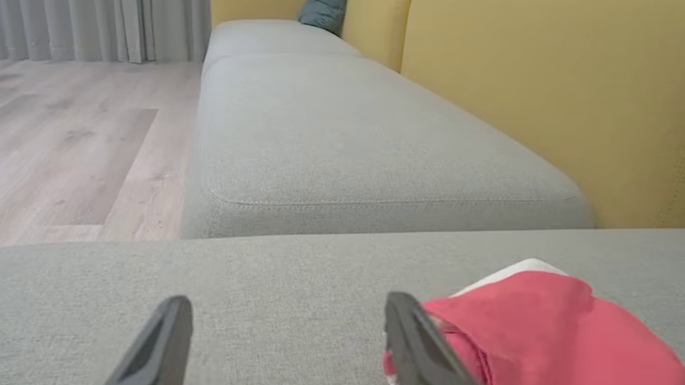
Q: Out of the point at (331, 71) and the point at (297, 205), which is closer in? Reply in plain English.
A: The point at (297, 205) is in front.
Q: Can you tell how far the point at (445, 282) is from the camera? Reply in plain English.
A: Estimated at 37.3 cm.
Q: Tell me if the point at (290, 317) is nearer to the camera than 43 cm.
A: Yes.
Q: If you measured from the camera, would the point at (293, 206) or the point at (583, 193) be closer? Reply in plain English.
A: Going with the point at (293, 206).
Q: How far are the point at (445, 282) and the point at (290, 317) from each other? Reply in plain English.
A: 12.5 cm
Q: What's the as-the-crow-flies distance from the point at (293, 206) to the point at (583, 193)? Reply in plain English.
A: Straight line: 46.1 cm.
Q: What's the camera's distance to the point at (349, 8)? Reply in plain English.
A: Its depth is about 230.3 cm.
